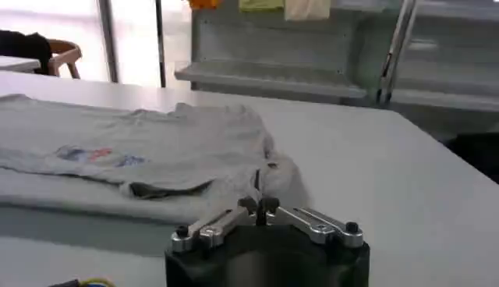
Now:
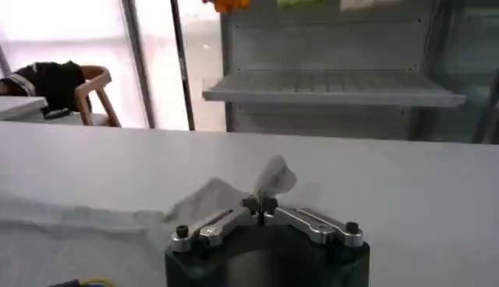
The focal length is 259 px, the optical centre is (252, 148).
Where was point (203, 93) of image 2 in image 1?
[175, 73]
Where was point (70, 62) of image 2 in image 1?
[36, 34]
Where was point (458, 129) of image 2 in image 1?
hidden
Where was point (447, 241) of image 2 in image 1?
[307, 131]
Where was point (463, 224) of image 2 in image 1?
[318, 128]
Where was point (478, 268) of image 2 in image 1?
[315, 137]
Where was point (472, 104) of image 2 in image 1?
[369, 97]
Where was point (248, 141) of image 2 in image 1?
[215, 96]
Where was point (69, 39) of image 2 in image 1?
[33, 11]
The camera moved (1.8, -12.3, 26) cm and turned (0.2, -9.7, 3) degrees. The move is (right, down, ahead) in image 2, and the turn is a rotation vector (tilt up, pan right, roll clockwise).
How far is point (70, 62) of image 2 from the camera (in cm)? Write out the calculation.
Match in image 1: (36, 34)
Lens distortion: small
With the camera's turn undone = (36, 34) rotated by (-0.2, 9.7, -3) degrees = (97, 57)
Disparity in x = 97 - 70 = 27 px
Pixels from centre = 97 - 252 = -155 px
Depth = (focal length × move right - pixels from centre × move ahead) / disparity = (259 × 1.8 - (-155) × 26) / 27 = (466.2 - (-4030)) / 27 = 4496.2 / 27 = 166.5 cm
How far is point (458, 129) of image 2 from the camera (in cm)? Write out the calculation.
Match in image 1: hidden, so can't triangulate
Estimated depth ≈ 87.1 cm
